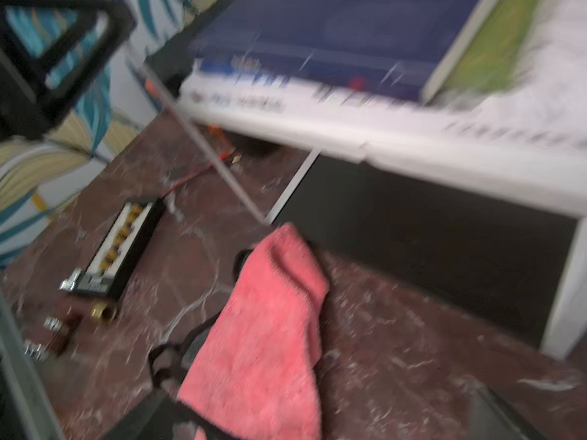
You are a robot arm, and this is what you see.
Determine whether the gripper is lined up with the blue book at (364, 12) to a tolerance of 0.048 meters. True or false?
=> False.
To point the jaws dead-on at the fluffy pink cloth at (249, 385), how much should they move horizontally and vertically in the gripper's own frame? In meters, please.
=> Left 0.060 meters, down 0.158 meters.
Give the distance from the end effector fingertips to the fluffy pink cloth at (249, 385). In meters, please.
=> Roughly 0.212 meters.
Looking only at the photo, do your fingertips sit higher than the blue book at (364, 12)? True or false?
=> False.
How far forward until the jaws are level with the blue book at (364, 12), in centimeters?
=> Roughly 14.1 centimeters.
